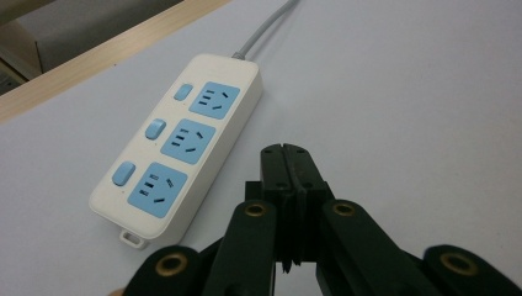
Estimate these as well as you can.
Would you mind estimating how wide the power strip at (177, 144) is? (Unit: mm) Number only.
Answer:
74
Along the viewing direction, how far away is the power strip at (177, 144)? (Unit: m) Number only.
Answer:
0.206
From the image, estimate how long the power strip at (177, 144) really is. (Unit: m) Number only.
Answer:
0.175
